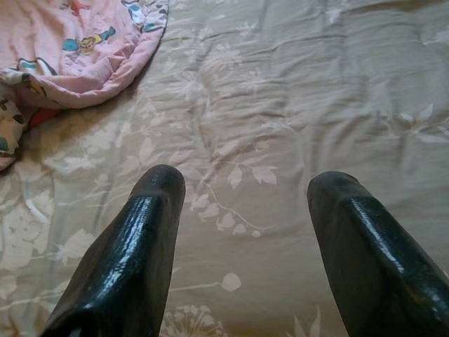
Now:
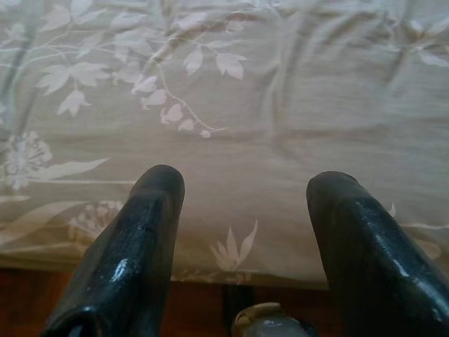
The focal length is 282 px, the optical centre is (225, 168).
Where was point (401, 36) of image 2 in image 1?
[397, 126]
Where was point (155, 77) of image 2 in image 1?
[207, 194]
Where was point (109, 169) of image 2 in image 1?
[181, 277]
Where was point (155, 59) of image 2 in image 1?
[204, 181]
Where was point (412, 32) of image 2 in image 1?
[405, 121]
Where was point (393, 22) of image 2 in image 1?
[386, 117]
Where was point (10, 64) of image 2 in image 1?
[98, 204]
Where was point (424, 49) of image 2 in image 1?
[420, 132]
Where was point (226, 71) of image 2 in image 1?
[262, 180]
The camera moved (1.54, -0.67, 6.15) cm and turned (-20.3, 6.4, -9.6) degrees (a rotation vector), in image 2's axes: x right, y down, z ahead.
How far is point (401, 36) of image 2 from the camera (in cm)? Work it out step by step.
Match in image 1: (397, 126)
Lens distortion: small
With the camera's turn undone = (397, 126) rotated by (20.3, -6.4, 9.6) degrees = (384, 50)
Shift in x = 384 − 401 = -17 px
Pixels from centre = 384 − 225 = 159 px
Depth = (focal length × move right − pixels from centre × move ahead) ÷ shift = (282 × 1.54 − 159 × 6.15) ÷ (-17) = (434.28 − 977.85) ÷ (-17) = -543.57 ÷ (-17) = 32.0 cm
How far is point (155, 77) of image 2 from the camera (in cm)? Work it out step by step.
Match in image 1: (207, 194)
Lens distortion: small
With the camera's turn undone = (207, 194) rotated by (20.3, -6.4, 9.6) degrees = (178, 86)
Shift in x = 178 − 155 = 23 px
Pixels from centre = 178 − 225 = -47 px
Depth = (focal length × move right − pixels from centre × move ahead) ÷ shift = (282 × 1.54 − (-47) × 6.15) ÷ 23 = (434.28 − (-289.05)) ÷ 23 = 723.33 ÷ 23 = 31.4 cm
